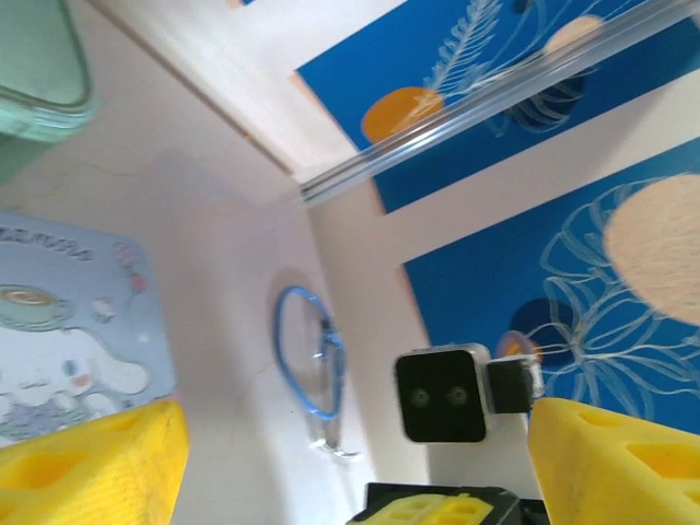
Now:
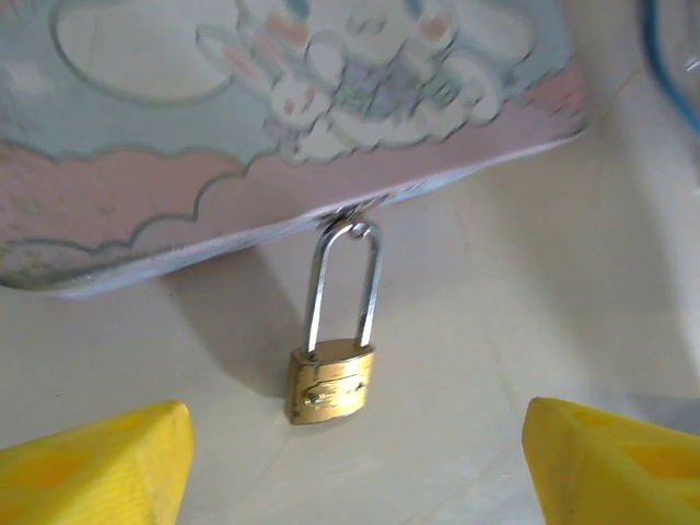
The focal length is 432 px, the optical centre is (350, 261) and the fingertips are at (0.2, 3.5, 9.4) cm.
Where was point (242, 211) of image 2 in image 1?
out of view
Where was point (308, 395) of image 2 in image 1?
out of view
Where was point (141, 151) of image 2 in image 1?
out of view
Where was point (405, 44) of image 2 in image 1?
[58, 392]
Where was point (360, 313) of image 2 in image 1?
out of view
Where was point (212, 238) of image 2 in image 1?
out of view
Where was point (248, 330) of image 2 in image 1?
out of view
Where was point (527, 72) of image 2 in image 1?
[141, 399]
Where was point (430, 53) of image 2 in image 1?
[75, 395]
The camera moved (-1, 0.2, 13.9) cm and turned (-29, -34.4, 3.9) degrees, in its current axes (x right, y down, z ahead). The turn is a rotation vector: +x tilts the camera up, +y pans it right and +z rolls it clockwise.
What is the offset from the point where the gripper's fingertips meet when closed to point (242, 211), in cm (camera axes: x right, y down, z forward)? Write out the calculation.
In image 1: out of view, so can't triangulate
Depth by eye ≈ 8.1 cm
Right of the camera = (x − centre x) × depth ÷ focal length = (242 − 350) × 8.1 ÷ 432 = -2.0 cm
Down from the camera = (y − centre y) × depth ÷ focal length = (211 − 261) × 8.1 ÷ 432 = -0.9 cm
From the fingertips = (right, down, depth) − fingertips = (-2.0, -0.9, 8.1) − (0.2, 3.5, 9.4) = (-2.2, -4.4, -1.3) cm
Between the fingers? no
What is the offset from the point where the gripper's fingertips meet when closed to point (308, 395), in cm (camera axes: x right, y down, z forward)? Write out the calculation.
In image 1: out of view, so can't triangulate
Depth by eye ≈ 14.3 cm
Right of the camera = (x − centre x) × depth ÷ focal length = (308 − 350) × 14.3 ÷ 432 = -1.4 cm
Down from the camera = (y − centre y) × depth ÷ focal length = (395 − 261) × 14.3 ÷ 432 = 4.4 cm
From the fingertips = (right, down, depth) − fingertips = (-1.4, 4.4, 14.3) − (0.2, 3.5, 9.4) = (-1.6, 0.9, 4.9) cm
Between the fingers? no
